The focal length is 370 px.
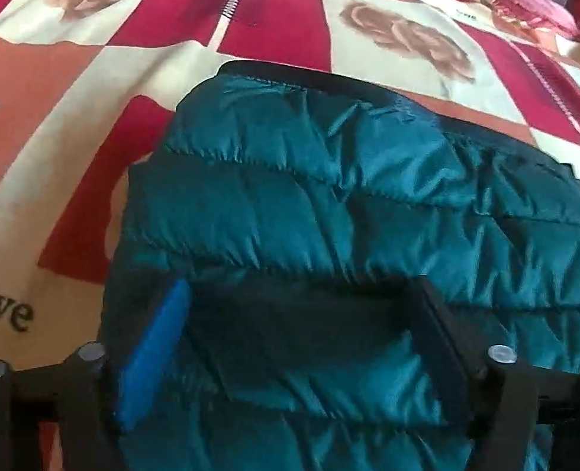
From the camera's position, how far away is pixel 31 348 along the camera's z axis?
0.508 ft

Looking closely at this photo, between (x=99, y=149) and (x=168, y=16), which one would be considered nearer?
(x=99, y=149)

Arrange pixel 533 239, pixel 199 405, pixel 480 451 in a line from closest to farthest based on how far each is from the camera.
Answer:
pixel 480 451 → pixel 199 405 → pixel 533 239

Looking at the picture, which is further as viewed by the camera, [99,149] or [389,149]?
[99,149]

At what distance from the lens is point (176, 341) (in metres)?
0.103

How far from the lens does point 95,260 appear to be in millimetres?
193

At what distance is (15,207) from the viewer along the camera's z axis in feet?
0.659

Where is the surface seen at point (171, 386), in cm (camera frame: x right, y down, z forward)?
(-3.6, 4.7, 10.2)

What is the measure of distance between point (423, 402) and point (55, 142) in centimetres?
29.0

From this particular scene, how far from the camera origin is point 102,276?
0.621ft

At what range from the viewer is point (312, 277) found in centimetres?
11.6

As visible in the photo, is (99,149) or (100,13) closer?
(99,149)

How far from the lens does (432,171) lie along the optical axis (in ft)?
0.442

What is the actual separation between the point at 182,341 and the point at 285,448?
0.046m

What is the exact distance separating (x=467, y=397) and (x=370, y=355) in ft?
0.131

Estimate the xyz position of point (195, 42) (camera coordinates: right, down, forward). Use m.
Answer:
(-0.097, -0.192, 0.320)

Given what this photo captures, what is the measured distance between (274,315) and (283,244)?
0.023m

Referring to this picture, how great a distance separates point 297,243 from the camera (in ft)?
0.388

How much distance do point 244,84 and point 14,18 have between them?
1.444 feet

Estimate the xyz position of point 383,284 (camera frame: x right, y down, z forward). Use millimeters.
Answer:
(30, 16, 115)

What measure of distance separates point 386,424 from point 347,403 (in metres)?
0.015

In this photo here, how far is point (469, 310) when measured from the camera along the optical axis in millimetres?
111

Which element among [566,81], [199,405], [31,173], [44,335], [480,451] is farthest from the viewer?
[566,81]
